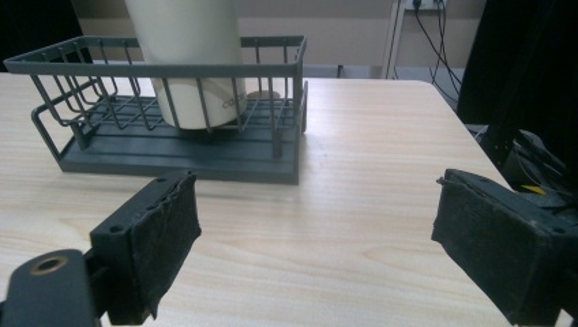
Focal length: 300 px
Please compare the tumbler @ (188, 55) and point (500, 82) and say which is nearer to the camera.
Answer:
tumbler @ (188, 55)
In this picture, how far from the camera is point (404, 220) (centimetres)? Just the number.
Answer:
22.1
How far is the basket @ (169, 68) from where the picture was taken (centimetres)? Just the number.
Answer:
21.2
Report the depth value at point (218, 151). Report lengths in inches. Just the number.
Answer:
10.6
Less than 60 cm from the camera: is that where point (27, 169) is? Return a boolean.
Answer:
True
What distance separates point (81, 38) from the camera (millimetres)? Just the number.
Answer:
294
